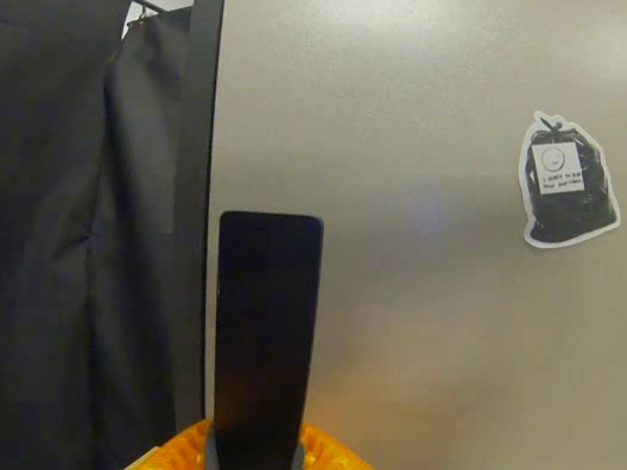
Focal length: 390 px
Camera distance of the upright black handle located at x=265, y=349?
11.1cm
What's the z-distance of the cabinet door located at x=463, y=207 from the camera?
13.5cm
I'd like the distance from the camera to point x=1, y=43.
58.1cm
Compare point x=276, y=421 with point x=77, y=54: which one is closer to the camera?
Point x=276, y=421
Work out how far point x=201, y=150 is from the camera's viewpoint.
15.8cm
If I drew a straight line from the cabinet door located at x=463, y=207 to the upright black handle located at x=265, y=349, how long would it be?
9.1cm
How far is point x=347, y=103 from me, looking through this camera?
14.3cm
